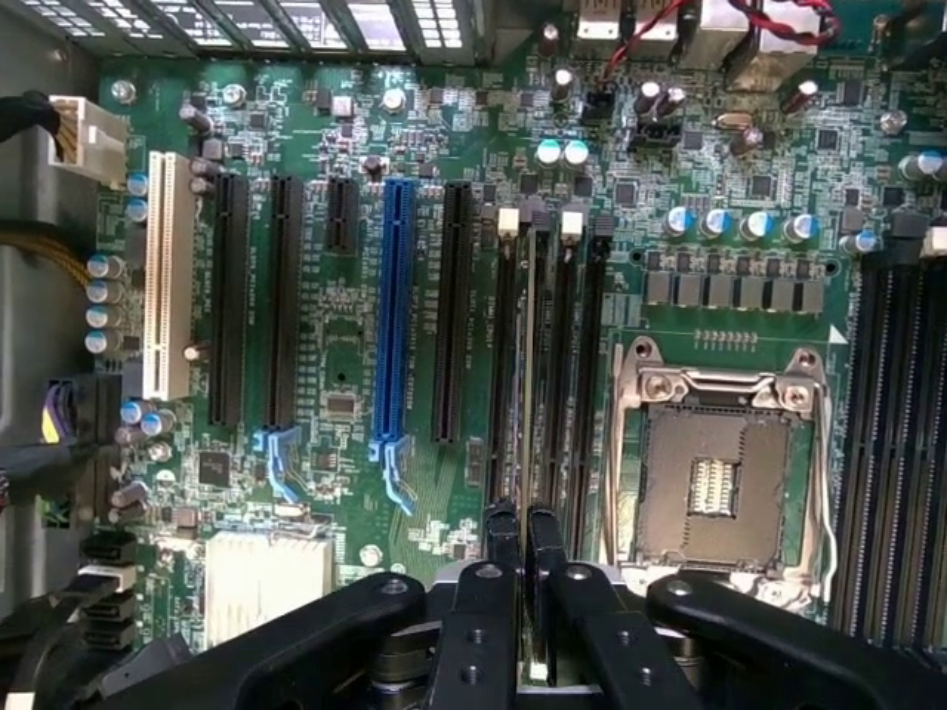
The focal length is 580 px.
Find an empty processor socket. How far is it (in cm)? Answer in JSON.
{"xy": [721, 474], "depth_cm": 20.5}
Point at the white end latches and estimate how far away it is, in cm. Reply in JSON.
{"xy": [570, 222], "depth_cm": 18.6}
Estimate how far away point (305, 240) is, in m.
0.211
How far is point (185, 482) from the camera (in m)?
0.220
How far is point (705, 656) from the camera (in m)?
0.098
